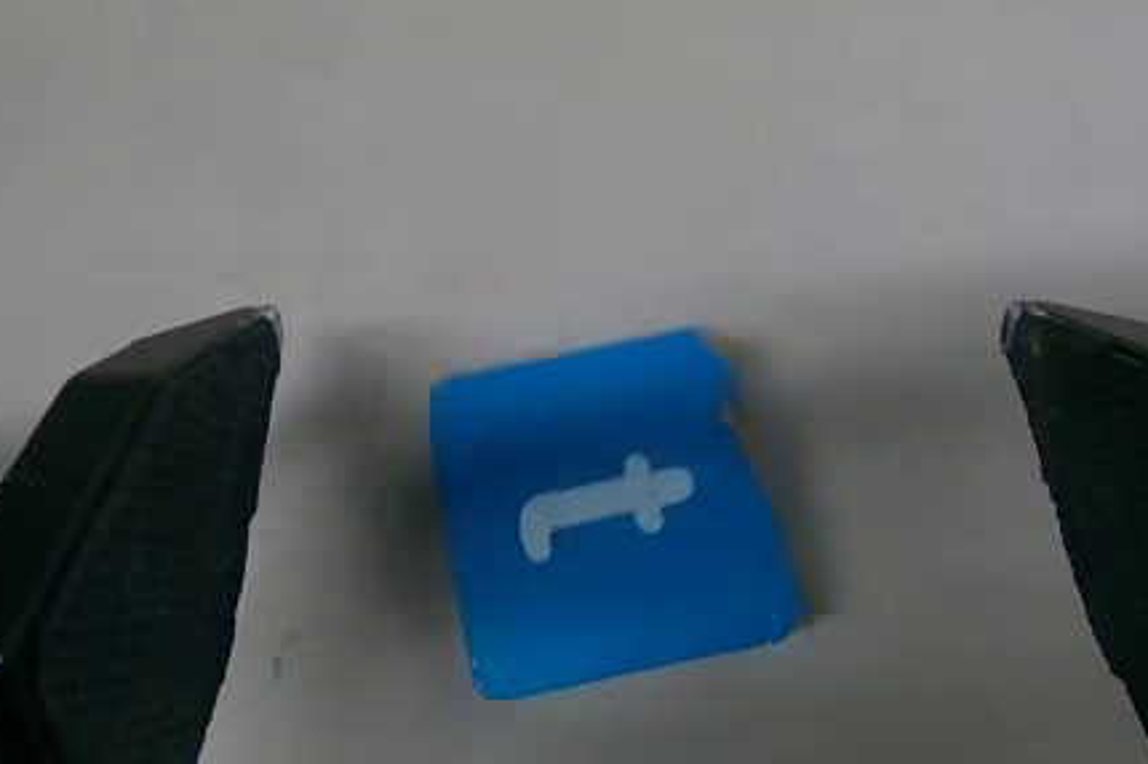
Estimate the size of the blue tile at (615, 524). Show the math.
Physical size: about 2.9 cm
Endpoints: (580, 354), (645, 668)
Apparent size = sqrt((645 - 580)^2 + (668 - 354)^2) = 321 px
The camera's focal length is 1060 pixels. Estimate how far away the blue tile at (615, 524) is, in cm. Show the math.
Distance = focal length * physical size / apparent size = 1060 * 2.9 / 321 = 9.6 cm
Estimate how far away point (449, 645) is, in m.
0.099
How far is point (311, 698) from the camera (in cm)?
9.6
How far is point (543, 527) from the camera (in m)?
0.097
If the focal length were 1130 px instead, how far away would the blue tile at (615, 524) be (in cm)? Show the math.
Distance = focal length * physical size / apparent size = 1130 * 2.9 / 321 = 10.2 cm
